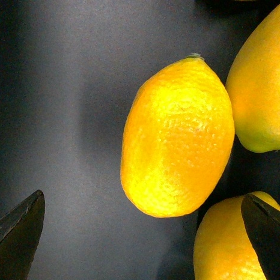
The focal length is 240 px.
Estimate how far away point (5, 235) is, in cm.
7.1
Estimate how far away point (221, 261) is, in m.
0.12
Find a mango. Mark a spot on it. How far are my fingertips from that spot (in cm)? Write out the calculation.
Where the fingertips would meet: pixel (142, 201), depth ≈ 10.0 cm
Mango: pixel (273, 78), depth ≈ 10.0 cm
Forward = object depth − fingertip depth = 10.0 − 10.0 = 0.0 cm
Right of the fingertips ≈ 5.6 cm
Down from the fingertips ≈ -5.2 cm
Distance = √(forward² + right² + down²) = √(0.0² + 5.6² + (-5.2)²) = 7.6 cm
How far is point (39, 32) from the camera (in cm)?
14.8
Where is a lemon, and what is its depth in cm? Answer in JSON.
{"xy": [178, 138], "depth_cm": 10.1}
